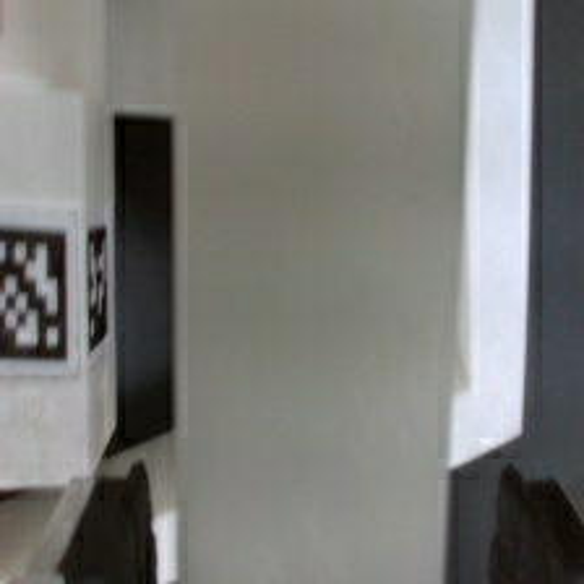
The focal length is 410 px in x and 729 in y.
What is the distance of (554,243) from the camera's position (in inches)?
6.70

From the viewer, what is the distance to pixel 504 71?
0.122 meters

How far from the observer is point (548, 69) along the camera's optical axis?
15.1 centimetres

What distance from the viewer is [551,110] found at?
155 mm

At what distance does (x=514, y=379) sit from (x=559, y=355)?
51 millimetres

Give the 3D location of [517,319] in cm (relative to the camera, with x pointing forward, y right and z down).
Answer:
(14.4, 7.7, 0.6)

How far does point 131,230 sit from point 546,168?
0.157m

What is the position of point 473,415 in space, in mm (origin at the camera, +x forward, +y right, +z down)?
(152, 65, 27)

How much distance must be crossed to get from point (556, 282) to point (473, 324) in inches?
2.32

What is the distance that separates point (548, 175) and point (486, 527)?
0.099 metres

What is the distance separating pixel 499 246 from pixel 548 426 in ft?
0.298

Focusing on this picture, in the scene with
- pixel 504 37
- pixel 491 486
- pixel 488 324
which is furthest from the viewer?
pixel 491 486

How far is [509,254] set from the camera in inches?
5.42

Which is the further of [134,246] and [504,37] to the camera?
[134,246]

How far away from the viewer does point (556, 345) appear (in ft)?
0.601

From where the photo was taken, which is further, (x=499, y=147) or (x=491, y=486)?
(x=491, y=486)

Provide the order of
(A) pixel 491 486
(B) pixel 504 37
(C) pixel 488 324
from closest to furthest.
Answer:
(B) pixel 504 37, (C) pixel 488 324, (A) pixel 491 486

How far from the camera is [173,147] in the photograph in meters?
0.142

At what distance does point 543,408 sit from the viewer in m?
0.192

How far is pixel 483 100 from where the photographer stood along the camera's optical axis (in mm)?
124

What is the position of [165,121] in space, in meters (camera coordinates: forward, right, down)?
(0.139, -0.044, -0.032)

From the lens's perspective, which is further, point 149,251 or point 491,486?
point 491,486
